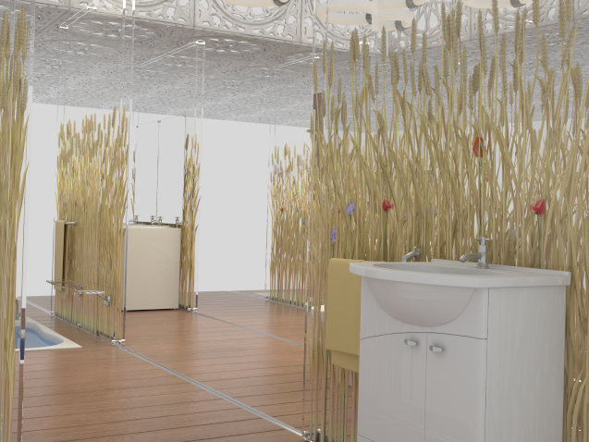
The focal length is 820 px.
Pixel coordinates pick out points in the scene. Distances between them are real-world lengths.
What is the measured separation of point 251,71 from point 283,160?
216cm

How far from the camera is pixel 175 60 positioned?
833cm

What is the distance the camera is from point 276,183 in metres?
9.04

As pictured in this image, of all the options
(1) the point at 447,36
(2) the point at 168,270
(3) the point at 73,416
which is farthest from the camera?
(2) the point at 168,270

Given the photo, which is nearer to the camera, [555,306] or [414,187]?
[555,306]

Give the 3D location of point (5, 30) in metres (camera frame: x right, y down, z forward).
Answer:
(-1.06, -0.70, 3.03)

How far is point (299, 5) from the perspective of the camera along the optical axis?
879cm

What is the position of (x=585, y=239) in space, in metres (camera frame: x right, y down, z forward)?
(0.81, 0.05, 2.26)

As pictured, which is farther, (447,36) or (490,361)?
(447,36)

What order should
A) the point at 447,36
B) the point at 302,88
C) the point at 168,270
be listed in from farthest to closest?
1. the point at 302,88
2. the point at 168,270
3. the point at 447,36

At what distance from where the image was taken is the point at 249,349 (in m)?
5.88

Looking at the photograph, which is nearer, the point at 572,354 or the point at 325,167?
the point at 572,354

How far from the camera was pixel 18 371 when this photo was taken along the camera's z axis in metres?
3.01

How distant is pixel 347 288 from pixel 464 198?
2.04ft

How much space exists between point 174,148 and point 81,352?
3.14m

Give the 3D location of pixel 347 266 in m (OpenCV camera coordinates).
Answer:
(0.20, 0.17, 3.07)

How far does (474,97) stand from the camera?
8.70ft

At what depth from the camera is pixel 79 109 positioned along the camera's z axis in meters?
6.77

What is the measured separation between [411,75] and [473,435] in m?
1.34

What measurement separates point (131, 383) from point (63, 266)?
2.52 meters

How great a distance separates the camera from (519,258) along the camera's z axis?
8.11 ft

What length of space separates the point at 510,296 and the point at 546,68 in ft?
2.27

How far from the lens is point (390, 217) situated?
9.97ft
